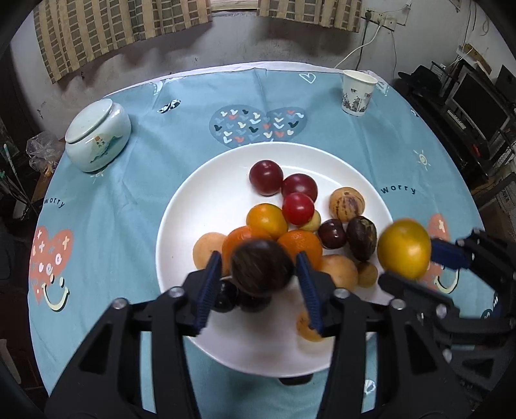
Need depth of the red fruit near (298, 208) from the camera. I need it in millimeters. Answer: Approx. 176 millimetres
What's the red fruit near (298, 208)'s width? I need it in millimeters. Answer: Approx. 30 millimetres
Out of the blue patterned cloth near (99, 221) and the white plate near (262, 344), which is closer in? Answer: The white plate
